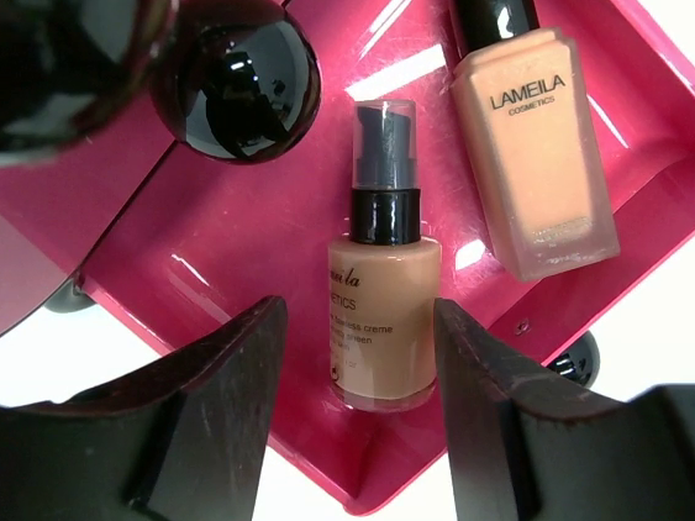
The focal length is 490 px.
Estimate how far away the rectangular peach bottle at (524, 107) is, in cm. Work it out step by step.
Actual span ≈ 3.6 cm
Endpoints: (461, 124), (585, 92)
Apparent span = √((585 - 461)² + (124 - 92)²) = 128 px
Distance from the camera = focal length × actual span / apparent span = 490 × 3.6 / 128 = 13.8 cm
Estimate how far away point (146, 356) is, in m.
0.204
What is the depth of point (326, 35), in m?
0.158
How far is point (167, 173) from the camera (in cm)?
16.9
